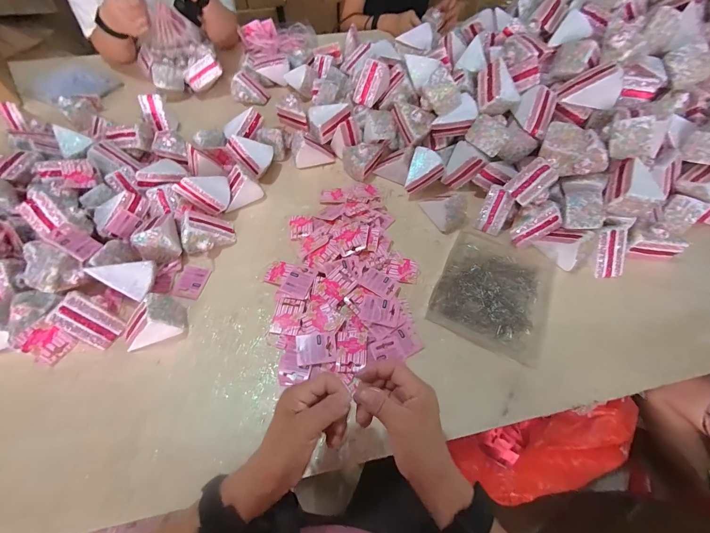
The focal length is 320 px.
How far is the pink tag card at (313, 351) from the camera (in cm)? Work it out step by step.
Opposite edges: (296, 349), (336, 349)
Real size: about 6.3 cm
Apparent size = 336 - 296 = 40 px
Distance from the camera = focal length * real size / apparent size = 320 * 6.3 / 40 = 50.4 cm
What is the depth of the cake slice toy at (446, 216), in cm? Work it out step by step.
Opposite edges: (419, 204), (467, 204)
Real size: about 9.4 cm
Apparent size = 467 - 419 = 48 px
Distance from the camera = focal length * real size / apparent size = 320 * 9.4 / 48 = 62.7 cm
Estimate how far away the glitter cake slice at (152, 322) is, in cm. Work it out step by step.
Opposite edges: (126, 326), (188, 326)
Real size: about 9.4 cm
Apparent size = 188 - 126 = 62 px
Distance from the camera = focal length * real size / apparent size = 320 * 9.4 / 62 = 48.5 cm
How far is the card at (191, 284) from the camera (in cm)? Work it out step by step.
Opposite edges: (197, 266), (182, 298)
Real size: about 6.2 cm
Apparent size = sqrt((197 - 182)^2 + (298 - 266)^2) = 35 px
Distance from the camera = focal length * real size / apparent size = 320 * 6.2 / 35 = 56.7 cm
